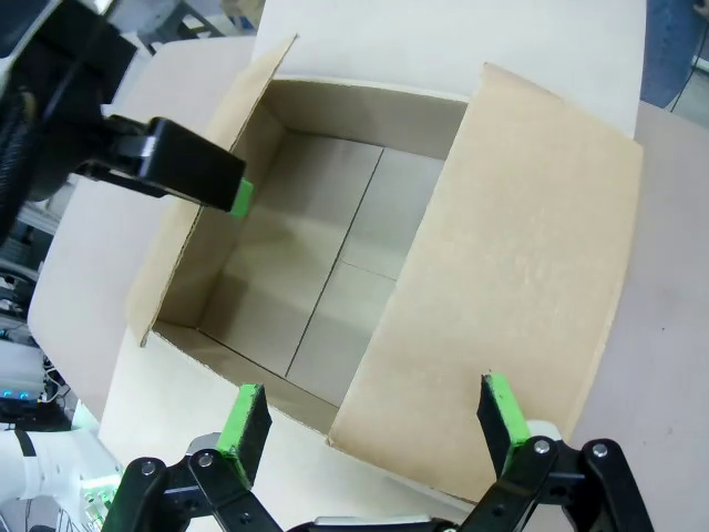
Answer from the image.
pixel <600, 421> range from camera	263 millimetres
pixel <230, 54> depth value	528 millimetres
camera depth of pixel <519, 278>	198 millimetres
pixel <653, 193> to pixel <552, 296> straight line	209 millimetres
